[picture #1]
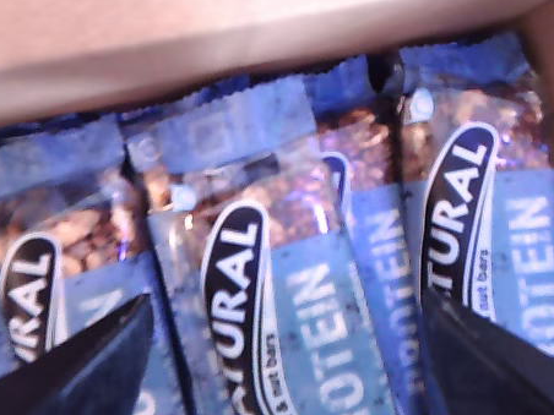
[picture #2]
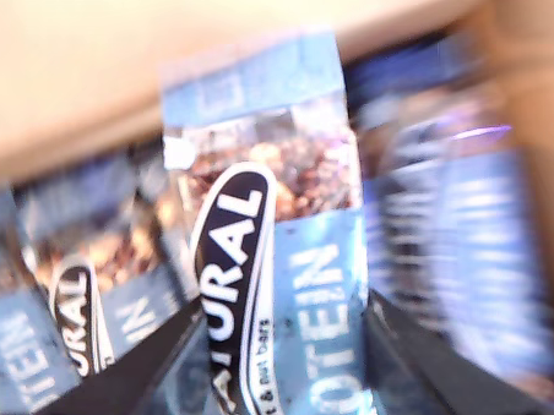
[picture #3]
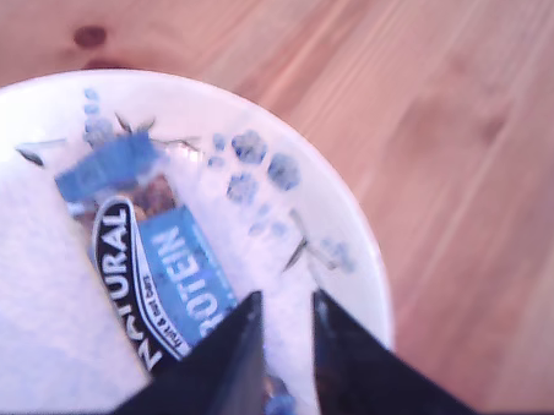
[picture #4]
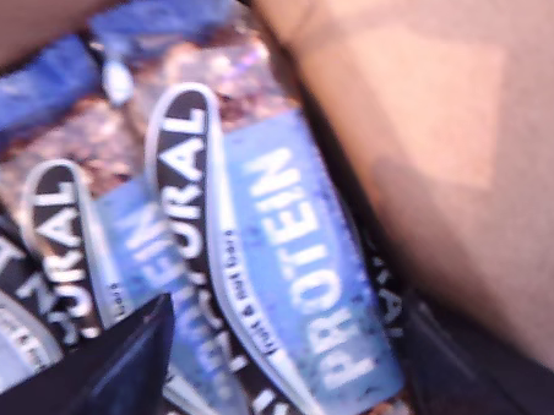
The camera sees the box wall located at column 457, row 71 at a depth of 8.6 centimeters.
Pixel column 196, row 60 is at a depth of 12.2 centimeters.
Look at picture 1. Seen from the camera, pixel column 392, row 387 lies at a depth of 15.9 centimeters.
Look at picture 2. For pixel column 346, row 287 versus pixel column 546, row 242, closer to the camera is pixel column 346, row 287.
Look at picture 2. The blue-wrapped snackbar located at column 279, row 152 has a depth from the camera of 11.1 centimeters.
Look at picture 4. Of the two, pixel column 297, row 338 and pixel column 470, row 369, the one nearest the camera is pixel column 470, row 369.
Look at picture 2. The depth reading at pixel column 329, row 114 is 11.3 centimeters.
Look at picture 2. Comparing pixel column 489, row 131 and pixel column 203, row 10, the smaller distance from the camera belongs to pixel column 203, row 10.
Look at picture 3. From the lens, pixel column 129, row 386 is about 20.4 centimeters away.
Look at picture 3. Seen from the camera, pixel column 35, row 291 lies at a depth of 21.0 centimeters.
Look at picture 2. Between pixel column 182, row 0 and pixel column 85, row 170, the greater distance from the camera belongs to pixel column 85, row 170.
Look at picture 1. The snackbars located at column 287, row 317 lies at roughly 13.7 centimeters from the camera.
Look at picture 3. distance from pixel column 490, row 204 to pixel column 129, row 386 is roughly 18.0 centimeters
